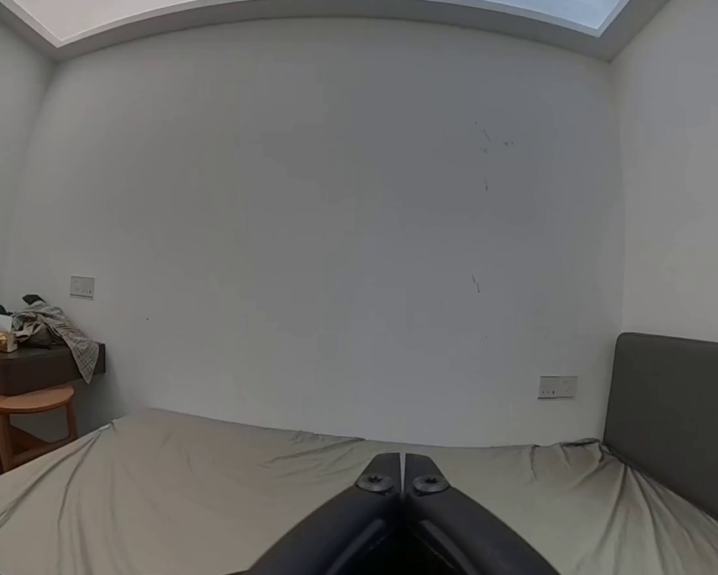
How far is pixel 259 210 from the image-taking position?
144.3 cm

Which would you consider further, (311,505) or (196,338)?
(196,338)

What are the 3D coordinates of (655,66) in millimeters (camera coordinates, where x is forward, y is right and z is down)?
(1006, 1189, -943)

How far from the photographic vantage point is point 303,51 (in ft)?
4.820

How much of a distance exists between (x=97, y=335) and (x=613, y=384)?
7.557ft

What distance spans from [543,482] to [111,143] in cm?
234.9

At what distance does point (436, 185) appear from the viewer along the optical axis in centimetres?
139.3

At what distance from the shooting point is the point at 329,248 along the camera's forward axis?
141.4 cm

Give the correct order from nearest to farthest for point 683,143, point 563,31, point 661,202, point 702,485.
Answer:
1. point 702,485
2. point 683,143
3. point 661,202
4. point 563,31

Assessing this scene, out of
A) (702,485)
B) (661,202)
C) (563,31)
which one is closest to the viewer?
(702,485)

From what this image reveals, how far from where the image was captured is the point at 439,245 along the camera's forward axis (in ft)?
4.534

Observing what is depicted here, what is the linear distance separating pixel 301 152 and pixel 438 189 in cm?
57.4

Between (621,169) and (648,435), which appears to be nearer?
(648,435)

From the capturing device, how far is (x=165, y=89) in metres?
1.515

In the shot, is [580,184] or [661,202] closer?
[661,202]

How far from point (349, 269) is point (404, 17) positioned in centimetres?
121.5

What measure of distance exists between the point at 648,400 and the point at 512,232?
835 millimetres

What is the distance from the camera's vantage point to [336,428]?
1378mm

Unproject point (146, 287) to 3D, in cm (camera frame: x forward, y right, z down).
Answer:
(146.9, -93.5, -0.5)

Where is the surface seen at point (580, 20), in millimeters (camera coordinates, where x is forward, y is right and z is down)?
(1275, 1037, -1338)

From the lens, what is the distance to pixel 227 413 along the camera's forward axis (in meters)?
1.415

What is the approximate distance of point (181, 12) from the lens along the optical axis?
139.5cm

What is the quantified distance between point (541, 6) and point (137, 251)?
220.4 cm
